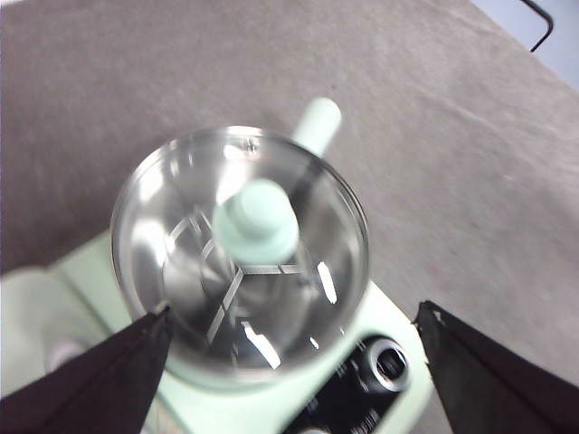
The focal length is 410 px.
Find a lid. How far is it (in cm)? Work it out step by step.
Position in the image: (159, 241)
Edge pixels: (188, 136), (295, 365)
Apparent span = sqrt((295 - 188)^2 + (365 - 136)^2) = 253 px
Actual span: about 15.6 cm
Depth = focal length * actual span / apparent span = 410 * 15.6 / 253 = 25.3 cm
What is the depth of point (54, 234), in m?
0.36
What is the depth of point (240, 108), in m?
0.48
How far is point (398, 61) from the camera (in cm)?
58.8
